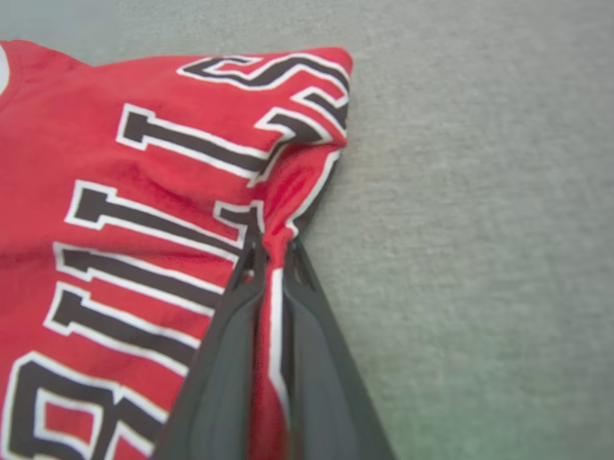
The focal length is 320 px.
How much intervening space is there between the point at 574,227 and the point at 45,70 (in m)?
0.211

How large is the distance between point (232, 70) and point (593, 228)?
11.7 cm

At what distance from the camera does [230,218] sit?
8.9cm

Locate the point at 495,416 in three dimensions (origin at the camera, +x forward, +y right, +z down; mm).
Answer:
(76, 44, 44)

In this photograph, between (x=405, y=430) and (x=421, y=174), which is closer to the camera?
(x=405, y=430)

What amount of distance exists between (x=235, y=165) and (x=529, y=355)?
3.52 inches

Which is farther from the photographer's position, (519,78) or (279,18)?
(279,18)

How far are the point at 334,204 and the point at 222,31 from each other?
13.5 cm

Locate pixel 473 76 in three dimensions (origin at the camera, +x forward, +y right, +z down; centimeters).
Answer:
(12.9, 6.6, -6.1)

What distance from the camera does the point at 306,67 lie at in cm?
9.7

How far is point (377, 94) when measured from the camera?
128 millimetres

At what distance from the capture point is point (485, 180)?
105 millimetres

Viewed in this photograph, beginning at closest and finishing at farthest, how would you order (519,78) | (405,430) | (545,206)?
(405,430) < (545,206) < (519,78)

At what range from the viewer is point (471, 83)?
127 mm

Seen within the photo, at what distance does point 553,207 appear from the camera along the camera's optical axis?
98 millimetres

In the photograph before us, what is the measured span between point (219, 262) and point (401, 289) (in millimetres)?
52

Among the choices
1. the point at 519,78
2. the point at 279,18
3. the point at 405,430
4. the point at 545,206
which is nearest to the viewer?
the point at 405,430

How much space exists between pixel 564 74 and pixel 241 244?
5.48 inches

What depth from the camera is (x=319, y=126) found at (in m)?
0.090

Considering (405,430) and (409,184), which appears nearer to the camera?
(405,430)

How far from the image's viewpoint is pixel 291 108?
0.089 m

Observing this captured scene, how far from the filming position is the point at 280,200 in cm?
9.0

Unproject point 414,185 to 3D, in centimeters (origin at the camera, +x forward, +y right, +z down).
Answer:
(10.6, 3.5, -1.5)
